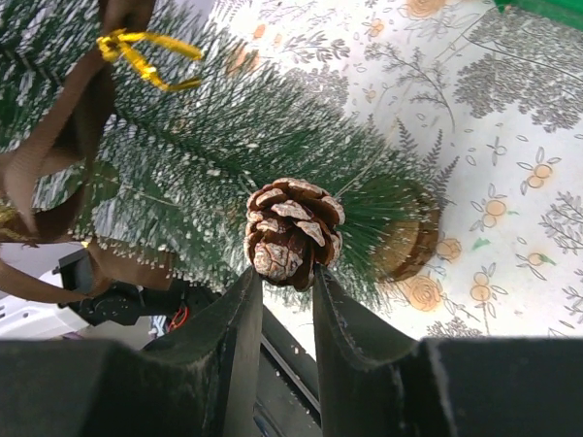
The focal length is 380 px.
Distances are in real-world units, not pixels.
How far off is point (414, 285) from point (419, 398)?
283 millimetres

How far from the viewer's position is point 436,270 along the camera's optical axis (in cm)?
29.0

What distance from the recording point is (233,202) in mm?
167

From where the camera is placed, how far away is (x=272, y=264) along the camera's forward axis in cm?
12.7

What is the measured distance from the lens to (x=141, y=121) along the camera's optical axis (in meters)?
0.152

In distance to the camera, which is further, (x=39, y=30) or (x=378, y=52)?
(x=378, y=52)

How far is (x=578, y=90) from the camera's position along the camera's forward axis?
244 mm

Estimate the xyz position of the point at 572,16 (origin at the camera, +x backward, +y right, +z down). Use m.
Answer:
(-0.208, 0.153, -0.110)

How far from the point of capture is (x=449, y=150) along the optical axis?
0.976ft

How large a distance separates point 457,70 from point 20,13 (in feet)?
0.945

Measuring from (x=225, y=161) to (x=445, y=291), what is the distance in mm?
203

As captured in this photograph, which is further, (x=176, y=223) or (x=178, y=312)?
(x=178, y=312)

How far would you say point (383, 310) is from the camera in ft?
1.036

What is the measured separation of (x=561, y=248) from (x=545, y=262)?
1.3cm

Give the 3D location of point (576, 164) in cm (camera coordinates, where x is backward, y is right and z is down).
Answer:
(-23.9, 18.0, -3.4)

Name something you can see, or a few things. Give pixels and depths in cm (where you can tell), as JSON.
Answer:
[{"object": "brown ribbon", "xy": [34, 176]}, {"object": "pine cone", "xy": [291, 232], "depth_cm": 13.2}]

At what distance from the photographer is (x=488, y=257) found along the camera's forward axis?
267 mm
